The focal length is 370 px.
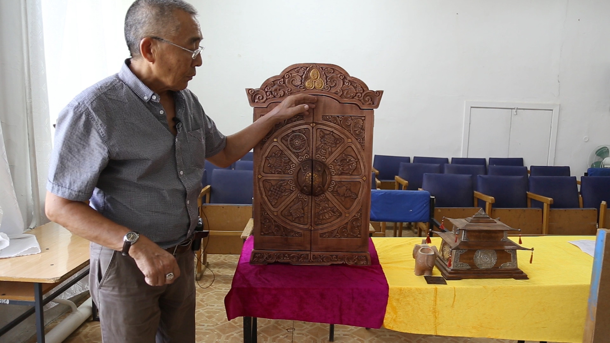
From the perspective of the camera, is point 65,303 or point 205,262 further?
point 205,262

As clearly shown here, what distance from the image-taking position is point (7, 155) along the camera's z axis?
6.74ft

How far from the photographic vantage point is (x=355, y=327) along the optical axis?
7.70ft

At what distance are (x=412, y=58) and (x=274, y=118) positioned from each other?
4850 millimetres

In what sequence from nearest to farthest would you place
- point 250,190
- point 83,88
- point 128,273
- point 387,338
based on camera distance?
point 128,273 < point 387,338 < point 83,88 < point 250,190

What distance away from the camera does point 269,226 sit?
5.19 ft

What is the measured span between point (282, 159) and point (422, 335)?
1452 mm

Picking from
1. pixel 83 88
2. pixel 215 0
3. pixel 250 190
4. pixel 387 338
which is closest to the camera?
pixel 387 338

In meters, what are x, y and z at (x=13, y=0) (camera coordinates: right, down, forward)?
(-1.57, -0.92, 2.00)

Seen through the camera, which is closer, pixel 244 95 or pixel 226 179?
pixel 226 179

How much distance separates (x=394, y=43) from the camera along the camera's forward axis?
18.7 ft

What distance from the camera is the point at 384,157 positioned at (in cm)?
554

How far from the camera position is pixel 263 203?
157cm

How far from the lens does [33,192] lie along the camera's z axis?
2244mm

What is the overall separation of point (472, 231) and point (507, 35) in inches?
213

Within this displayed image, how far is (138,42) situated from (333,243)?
41.1 inches

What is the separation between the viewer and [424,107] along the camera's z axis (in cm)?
584

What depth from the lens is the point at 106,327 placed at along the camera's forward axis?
1.07 metres

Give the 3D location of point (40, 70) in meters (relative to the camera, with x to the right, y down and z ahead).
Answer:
(-1.56, -0.60, 2.20)

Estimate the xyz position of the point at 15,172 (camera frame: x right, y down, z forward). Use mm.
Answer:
(-1640, 4, 2104)

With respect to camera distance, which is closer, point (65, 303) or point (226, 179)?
point (65, 303)

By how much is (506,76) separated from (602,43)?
1.67 m

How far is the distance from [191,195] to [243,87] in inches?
187
